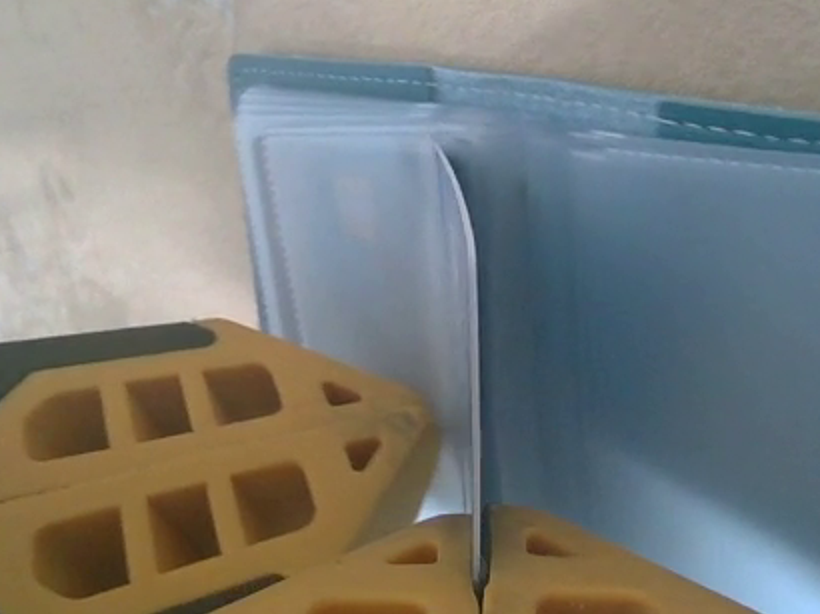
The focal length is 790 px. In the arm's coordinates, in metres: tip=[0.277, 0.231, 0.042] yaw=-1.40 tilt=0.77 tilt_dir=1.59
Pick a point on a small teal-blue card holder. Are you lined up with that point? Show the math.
Small teal-blue card holder: at (807, 131)
Going straight down, the gripper lands at: (623, 452)
Gap right in the picture: about 0.020 m
Gap up in the picture: about 0.049 m
Picture right, in the arm's axes = (cos(yaw), sin(yaw)) = (cos(-1.40), sin(-1.40)) = (0.170, -0.985)
Picture up, in the arm's axes = (-sin(yaw), cos(yaw)) = (0.985, 0.170)
Move = gap right * picture right + gap up * picture up = 0.020 * (0.170, -0.985) + 0.049 * (0.985, 0.170) = (0.052, -0.011) m
Goal = tip + move = (0.277, 0.231) + (0.052, -0.011) = (0.329, 0.220) m
Distance to move = sqrt(0.052^2 + (-0.011)^2) = 0.053 m
Lined up (within 0.02 m)? 0.053 >= 0.02, so no
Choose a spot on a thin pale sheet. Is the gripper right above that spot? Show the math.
Thin pale sheet: at (463, 311)
Going straight down, the gripper lands at: (623, 452)
Gap right in the picture: about -0.030 m
Gap up in the picture: about 0.013 m
Picture right, in the arm's axes = (cos(yaw), sin(yaw)) = (cos(-1.40), sin(-1.40)) = (0.170, -0.985)
Picture up, in the arm's axes = (-sin(yaw), cos(yaw)) = (0.985, 0.170)
Move = gap right * picture right + gap up * picture up = -0.030 * (0.170, -0.985) + 0.013 * (0.985, 0.170) = (0.008, 0.032) m
Goal = tip + move = (0.277, 0.231) + (0.008, 0.032) = (0.285, 0.263) m
Distance to move = sqrt(0.008^2 + 0.032^2) = 0.033 m
Lined up (within 0.02 m)? 0.033 >= 0.02, so no
